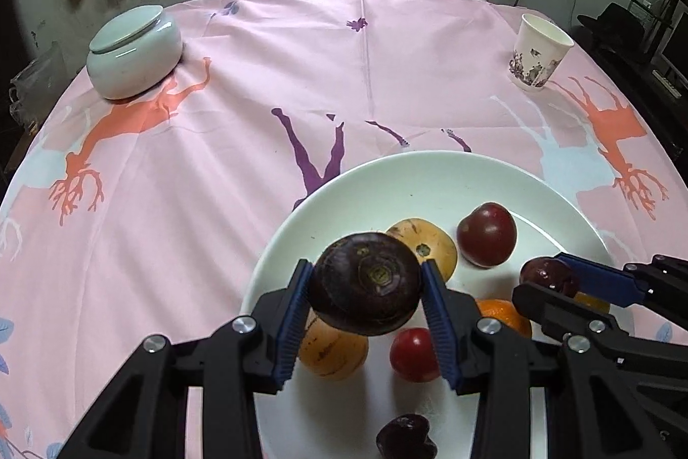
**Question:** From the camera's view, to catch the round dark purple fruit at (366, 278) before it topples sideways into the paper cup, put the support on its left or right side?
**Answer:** Right

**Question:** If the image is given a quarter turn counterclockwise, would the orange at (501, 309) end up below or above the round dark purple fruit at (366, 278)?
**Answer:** Above

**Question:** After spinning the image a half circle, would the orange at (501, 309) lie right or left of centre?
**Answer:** Left

